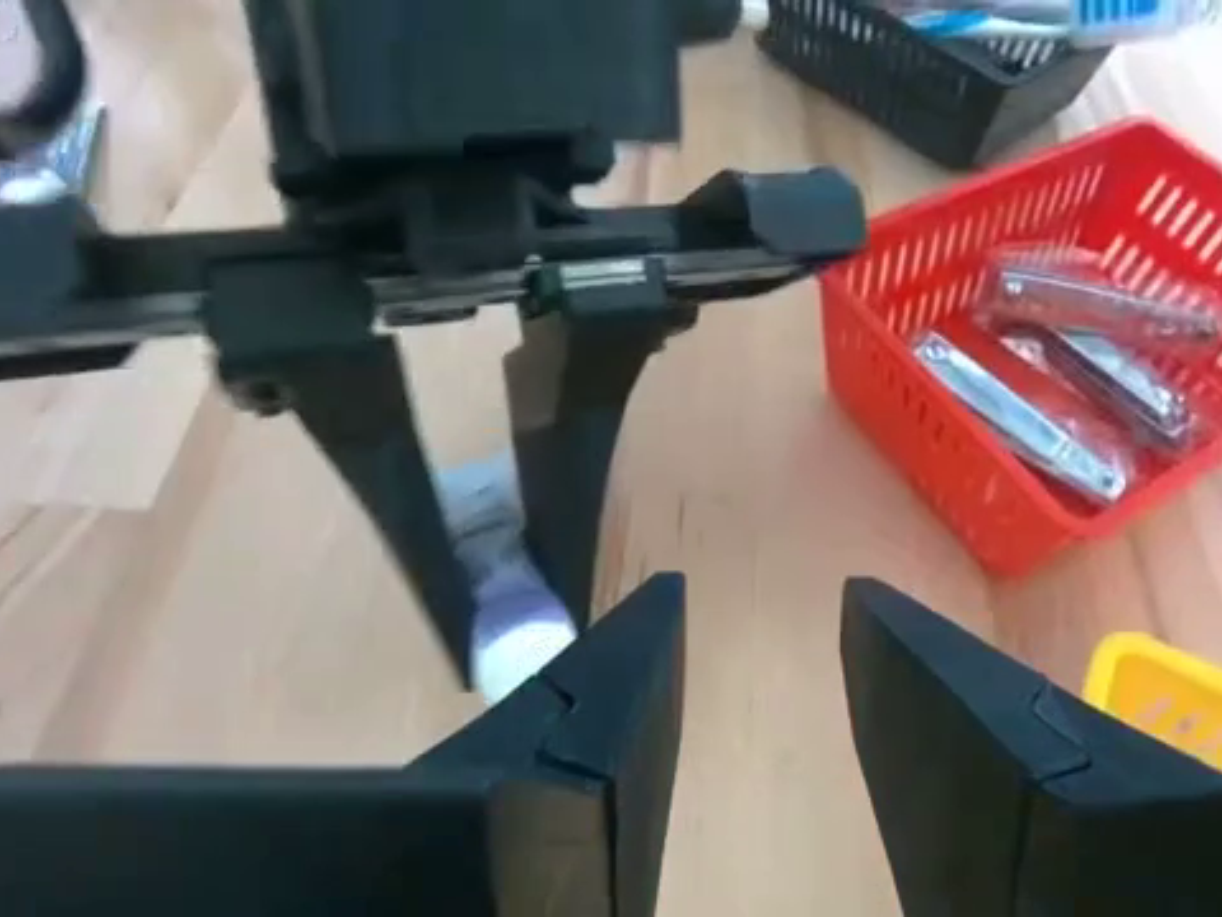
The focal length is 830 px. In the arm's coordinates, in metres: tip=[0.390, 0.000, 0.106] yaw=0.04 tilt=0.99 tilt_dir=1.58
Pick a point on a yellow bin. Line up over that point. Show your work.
Yellow bin: at (1213, 714)
Spot straight below the gripper: (724, 815)
Gap right in the image: about 0.101 m
Gap up in the image: about 0.010 m
Image right, in the arm's axes = (cos(yaw), sin(yaw)) = (cos(0.04), sin(0.04)) = (0.999, 0.040)
Image up, in the arm's axes = (-sin(yaw), cos(yaw)) = (-0.040, 0.999)
Move = gap right * image right + gap up * image up = 0.101 * (0.999, 0.040) + 0.010 * (-0.040, 0.999) = (0.100, 0.014) m
Target = tip + move = (0.390, 0.000) + (0.100, 0.014) = (0.490, 0.014) m
Length of the move = sqrt(0.100^2 + 0.014^2) = 0.101 m
Lined up before the move (within 0.02 m)? 0.101 >= 0.02, so no
